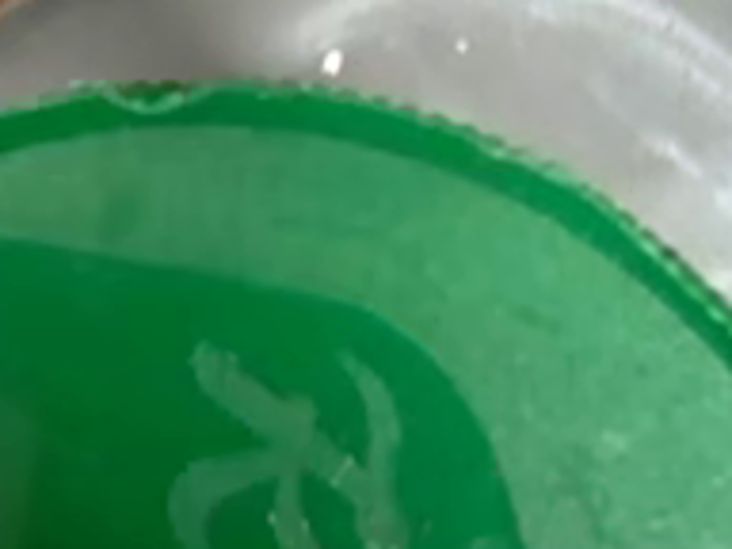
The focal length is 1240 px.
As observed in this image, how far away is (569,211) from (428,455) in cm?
1.4

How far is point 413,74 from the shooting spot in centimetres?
14.1

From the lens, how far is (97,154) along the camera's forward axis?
0.062m

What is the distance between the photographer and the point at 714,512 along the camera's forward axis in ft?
0.204

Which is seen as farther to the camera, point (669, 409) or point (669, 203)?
point (669, 203)

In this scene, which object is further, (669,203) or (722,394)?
(669,203)

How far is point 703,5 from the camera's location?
0.467 feet

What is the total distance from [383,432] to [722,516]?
0.053ft

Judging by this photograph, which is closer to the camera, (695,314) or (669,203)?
(695,314)

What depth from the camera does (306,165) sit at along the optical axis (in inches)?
2.47

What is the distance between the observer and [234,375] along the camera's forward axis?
6.1 centimetres

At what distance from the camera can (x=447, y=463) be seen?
62mm

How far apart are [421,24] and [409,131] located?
0.081 metres

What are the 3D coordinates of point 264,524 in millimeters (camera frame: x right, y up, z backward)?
(-5, -12, -60)

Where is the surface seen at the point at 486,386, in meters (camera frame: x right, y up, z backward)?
(0.006, -0.006, -0.062)

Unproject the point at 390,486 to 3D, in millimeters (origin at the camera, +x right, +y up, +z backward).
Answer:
(1, -10, -61)

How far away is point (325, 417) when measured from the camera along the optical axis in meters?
0.061

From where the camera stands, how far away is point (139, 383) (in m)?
0.061
